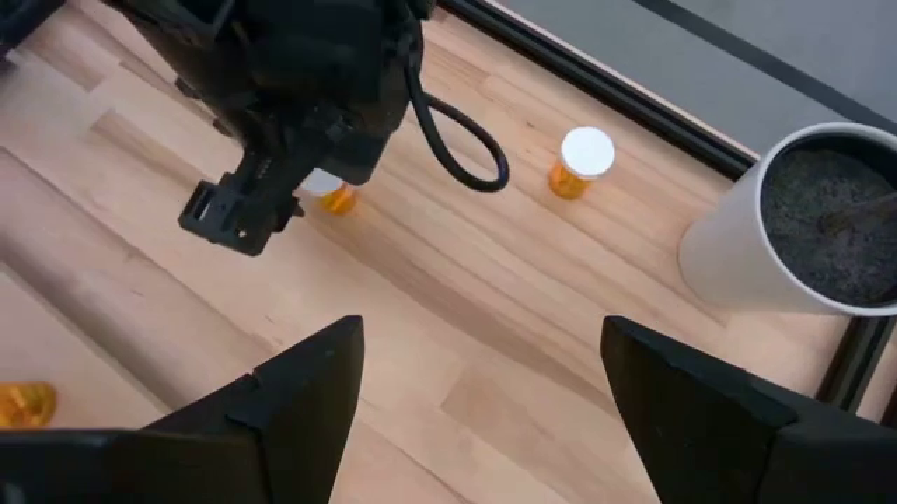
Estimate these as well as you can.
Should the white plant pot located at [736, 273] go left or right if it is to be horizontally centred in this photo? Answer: left
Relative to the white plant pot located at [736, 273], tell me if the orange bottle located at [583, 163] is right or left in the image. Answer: left
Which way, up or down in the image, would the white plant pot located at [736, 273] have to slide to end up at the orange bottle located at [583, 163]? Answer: up
